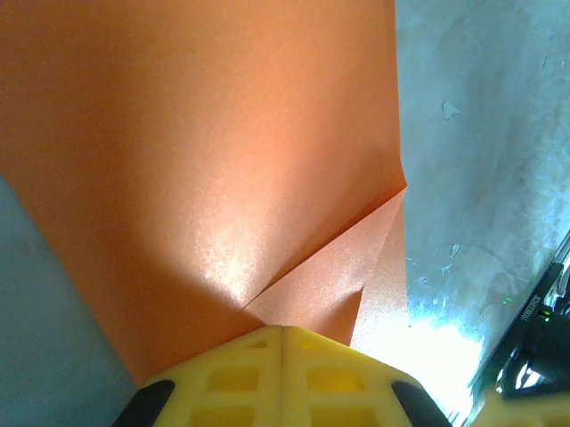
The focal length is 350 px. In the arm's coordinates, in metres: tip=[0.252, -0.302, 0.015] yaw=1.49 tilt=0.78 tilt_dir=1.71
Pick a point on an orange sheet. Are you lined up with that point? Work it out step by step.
Orange sheet: pixel (200, 149)
Spot straight below the gripper: (276, 340)
Error right in the picture ≈ -0.019 m
Error up in the picture ≈ 0.054 m
Picture right, in the arm's axes = (cos(yaw), sin(yaw)) = (cos(1.49), sin(1.49)) = (0.081, 0.997)
Picture up, in the arm's axes = (-sin(yaw), cos(yaw)) = (-0.997, 0.081)
Move = error right × picture right + error up × picture up = -0.019 × (0.081, 0.997) + 0.054 × (-0.997, 0.081) = (-0.055, -0.015) m
Target = tip + move = (0.252, -0.302) + (-0.055, -0.015) = (0.197, -0.317) m
Distance to move = √((-0.055)² + (-0.015)²) = 0.057 m
Lined up (within 0.02 m)? 0.057 ≥ 0.02, so no
